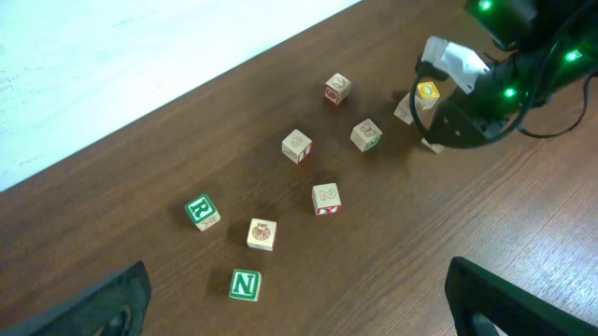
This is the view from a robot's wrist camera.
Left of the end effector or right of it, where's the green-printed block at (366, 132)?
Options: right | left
right
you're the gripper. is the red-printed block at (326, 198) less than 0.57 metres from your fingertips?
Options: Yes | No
Yes
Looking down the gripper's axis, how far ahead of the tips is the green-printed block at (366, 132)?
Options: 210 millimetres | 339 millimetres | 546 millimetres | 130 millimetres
339 millimetres
